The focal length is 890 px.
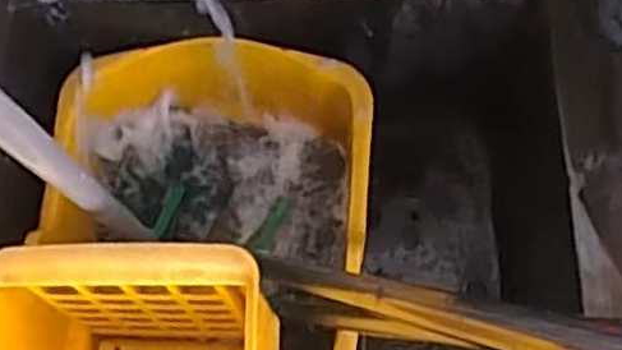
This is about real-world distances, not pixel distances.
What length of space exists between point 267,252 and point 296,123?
0.611 feet

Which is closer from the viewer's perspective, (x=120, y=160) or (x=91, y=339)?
(x=91, y=339)

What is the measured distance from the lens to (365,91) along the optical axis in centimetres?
109.1

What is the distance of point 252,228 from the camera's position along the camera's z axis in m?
1.196

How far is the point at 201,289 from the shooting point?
2.491ft

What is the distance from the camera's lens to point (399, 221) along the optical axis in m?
1.458

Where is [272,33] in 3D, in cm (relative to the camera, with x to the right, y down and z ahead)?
(-4.7, -17.3, 108.8)

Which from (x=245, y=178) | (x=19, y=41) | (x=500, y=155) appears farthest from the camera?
(x=500, y=155)

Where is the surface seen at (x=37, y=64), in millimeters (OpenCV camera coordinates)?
(-337, -137, 1104)

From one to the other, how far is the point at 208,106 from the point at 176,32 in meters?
0.152

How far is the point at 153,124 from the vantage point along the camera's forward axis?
3.993 feet

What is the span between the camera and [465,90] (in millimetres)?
1452

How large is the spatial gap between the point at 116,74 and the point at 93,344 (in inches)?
14.93

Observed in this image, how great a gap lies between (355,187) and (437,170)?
46.9cm

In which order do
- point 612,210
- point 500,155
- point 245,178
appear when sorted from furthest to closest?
point 500,155 > point 245,178 > point 612,210

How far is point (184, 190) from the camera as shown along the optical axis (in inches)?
48.02

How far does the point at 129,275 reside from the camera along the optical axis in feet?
2.476

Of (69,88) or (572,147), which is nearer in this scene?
(572,147)

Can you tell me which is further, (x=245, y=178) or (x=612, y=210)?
(x=245, y=178)

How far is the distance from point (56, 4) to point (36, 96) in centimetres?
12.4

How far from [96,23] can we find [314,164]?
0.345 m

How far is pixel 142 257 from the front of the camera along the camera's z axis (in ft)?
2.466

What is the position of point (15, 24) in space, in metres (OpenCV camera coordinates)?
(-0.358, -0.182, 1.084)
